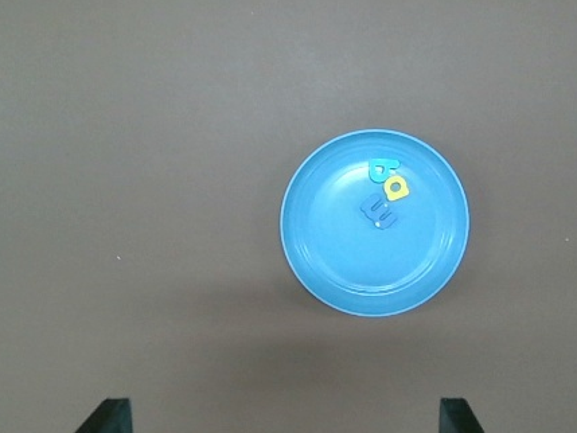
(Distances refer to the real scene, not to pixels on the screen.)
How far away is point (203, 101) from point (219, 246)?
0.158 metres

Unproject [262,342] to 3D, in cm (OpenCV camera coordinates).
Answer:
(-2.8, 14.0, 58.6)

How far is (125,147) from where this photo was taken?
574mm

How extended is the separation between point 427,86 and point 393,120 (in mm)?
50

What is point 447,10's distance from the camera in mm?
536

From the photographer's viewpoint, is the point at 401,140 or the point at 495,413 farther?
the point at 495,413

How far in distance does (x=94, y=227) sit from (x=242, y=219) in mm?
164

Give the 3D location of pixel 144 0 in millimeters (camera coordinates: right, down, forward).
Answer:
(-152, -228, 557)

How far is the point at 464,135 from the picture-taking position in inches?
21.58

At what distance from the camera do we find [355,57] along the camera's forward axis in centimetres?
54.8

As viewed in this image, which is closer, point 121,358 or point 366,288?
point 366,288

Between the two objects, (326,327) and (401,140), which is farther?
(326,327)

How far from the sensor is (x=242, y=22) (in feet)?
1.810

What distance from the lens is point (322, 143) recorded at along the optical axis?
1.836 feet

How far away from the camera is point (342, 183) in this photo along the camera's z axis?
0.554 meters

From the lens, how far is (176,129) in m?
0.568

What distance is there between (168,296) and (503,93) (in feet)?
1.398

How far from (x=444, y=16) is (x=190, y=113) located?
0.288 meters

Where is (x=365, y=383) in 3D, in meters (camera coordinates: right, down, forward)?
(0.087, 0.189, 0.583)

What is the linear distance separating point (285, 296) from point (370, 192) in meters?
0.147

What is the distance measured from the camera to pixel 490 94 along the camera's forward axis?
21.33 inches
